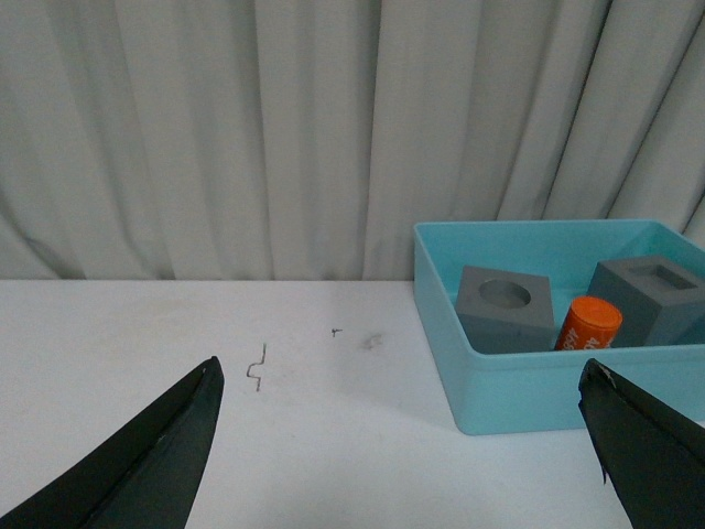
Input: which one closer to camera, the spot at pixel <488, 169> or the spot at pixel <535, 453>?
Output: spot at pixel <535, 453>
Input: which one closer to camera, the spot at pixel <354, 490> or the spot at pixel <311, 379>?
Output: spot at pixel <354, 490>
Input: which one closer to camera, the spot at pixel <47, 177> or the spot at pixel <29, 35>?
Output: spot at pixel <29, 35>
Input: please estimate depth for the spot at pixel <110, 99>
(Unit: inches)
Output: 18.5
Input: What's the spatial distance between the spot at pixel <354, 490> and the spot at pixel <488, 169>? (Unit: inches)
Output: 15.1
